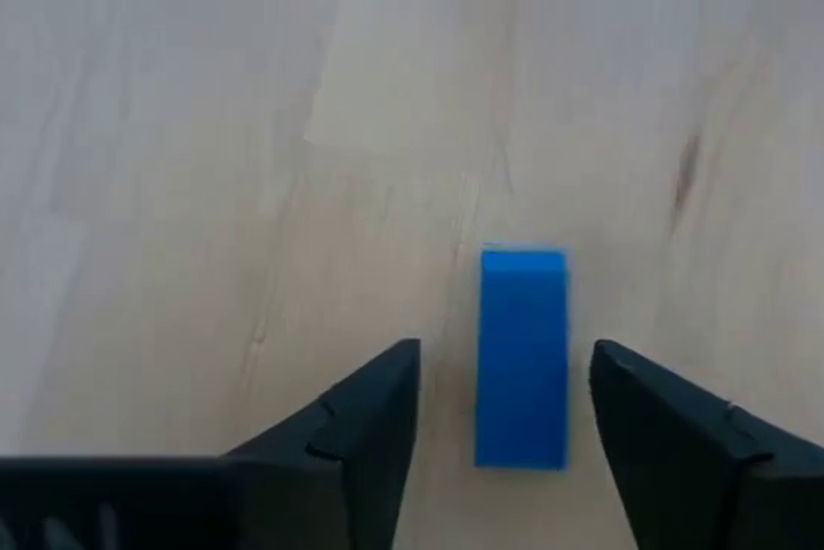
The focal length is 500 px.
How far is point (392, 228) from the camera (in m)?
0.119
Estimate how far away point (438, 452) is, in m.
0.110
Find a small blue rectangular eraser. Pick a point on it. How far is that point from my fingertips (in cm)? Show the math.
Where the fingertips would meet: at (509, 367), depth ≈ 11.0 cm
Small blue rectangular eraser: at (522, 356), depth ≈ 10.8 cm
Forward = object depth - fingertip depth = 10.8 - 11.0 = -0.2 cm
Right of the fingertips ≈ 0.3 cm
Down from the fingertips ≈ -0.3 cm
Straight-line distance = sqrt(forward^2 + right^2 + down^2) = sqrt((-0.2)^2 + 0.3^2 + (-0.3)^2) = 0.5 cm
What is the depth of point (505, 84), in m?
0.127
